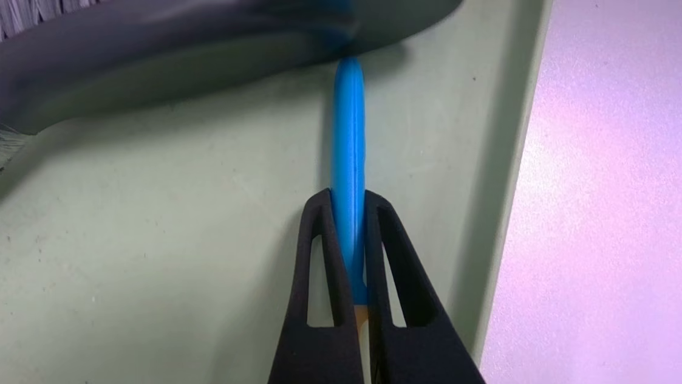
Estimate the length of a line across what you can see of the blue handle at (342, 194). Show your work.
Physical span ≈ 1.0 cm
Edges: (331, 195), (364, 194)
Span in the image = sqrt((364 - 331)^2 + (195 - 194)^2) = 33 px
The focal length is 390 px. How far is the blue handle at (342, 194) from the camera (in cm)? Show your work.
Depth = focal length * physical span / span in the image = 390 * 1.0 / 33 = 11.8 cm
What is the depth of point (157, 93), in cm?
13.3
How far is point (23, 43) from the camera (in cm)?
10.6
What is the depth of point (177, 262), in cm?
14.1
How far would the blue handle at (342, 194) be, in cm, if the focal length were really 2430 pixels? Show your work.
Depth = focal length * physical span / span in the image = 2430 * 1.0 / 33 = 73.6 cm
